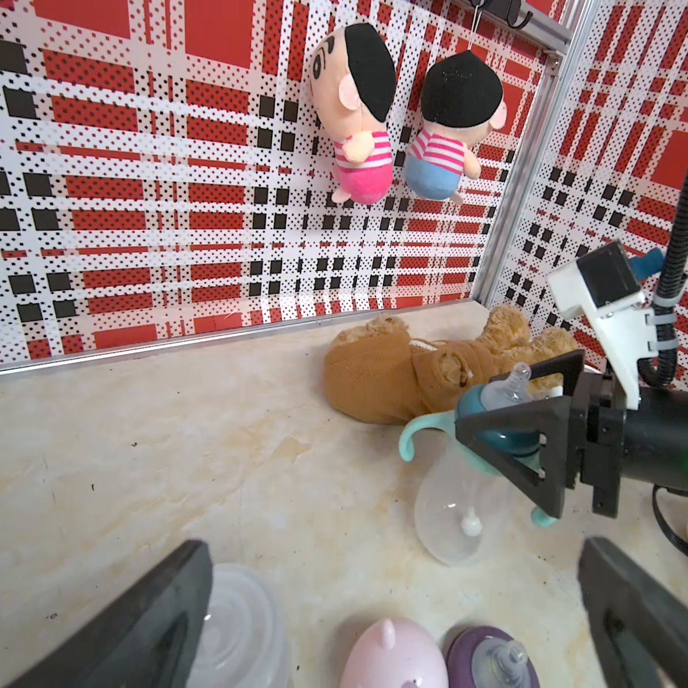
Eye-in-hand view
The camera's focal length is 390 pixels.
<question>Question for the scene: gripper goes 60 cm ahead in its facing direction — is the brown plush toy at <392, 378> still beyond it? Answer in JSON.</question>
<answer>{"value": false}</answer>
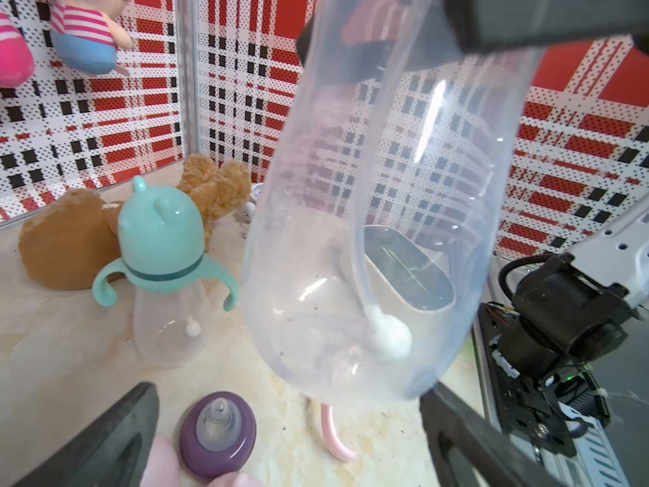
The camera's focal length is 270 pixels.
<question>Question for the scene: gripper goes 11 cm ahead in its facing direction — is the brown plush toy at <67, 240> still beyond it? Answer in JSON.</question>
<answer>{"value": true}</answer>
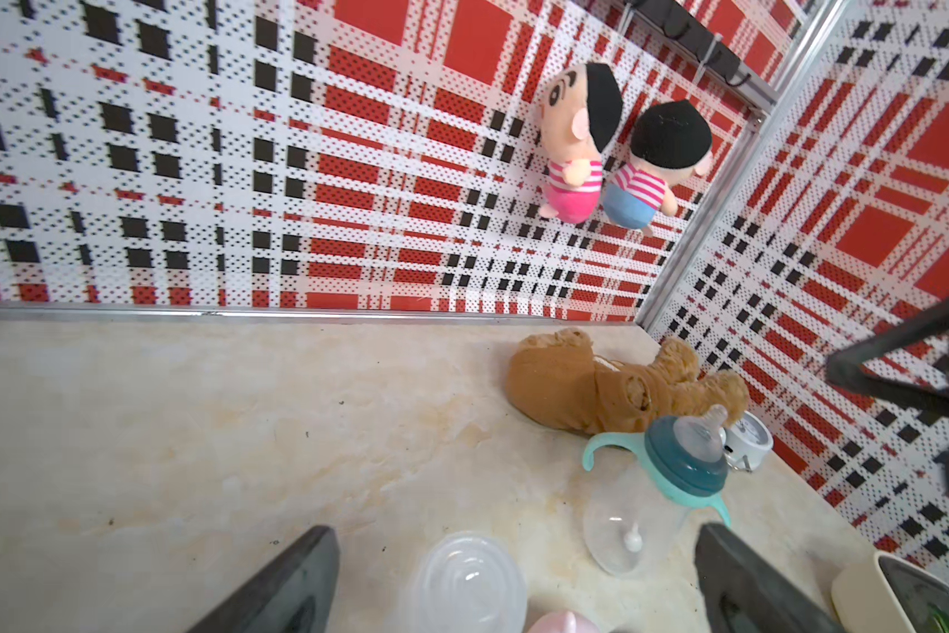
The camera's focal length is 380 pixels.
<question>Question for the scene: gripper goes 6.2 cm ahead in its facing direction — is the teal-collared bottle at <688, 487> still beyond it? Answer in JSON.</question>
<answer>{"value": true}</answer>
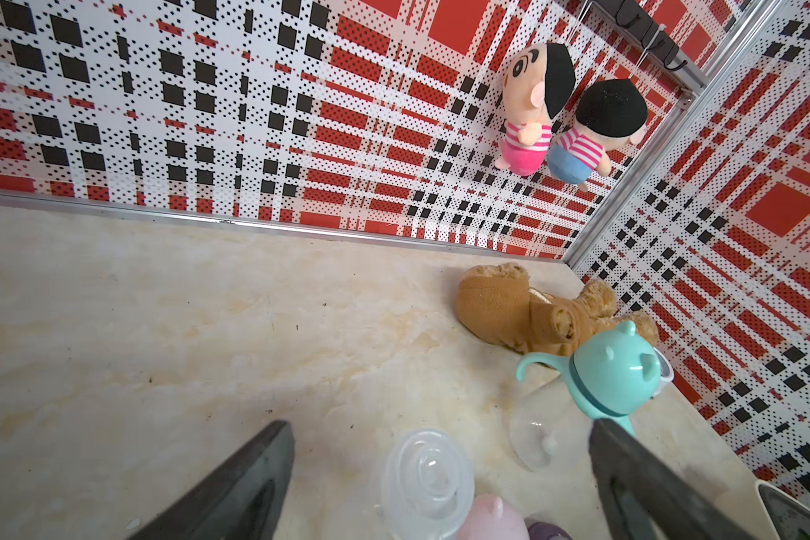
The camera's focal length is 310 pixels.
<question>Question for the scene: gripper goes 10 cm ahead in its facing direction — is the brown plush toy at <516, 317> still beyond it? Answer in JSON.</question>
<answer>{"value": true}</answer>
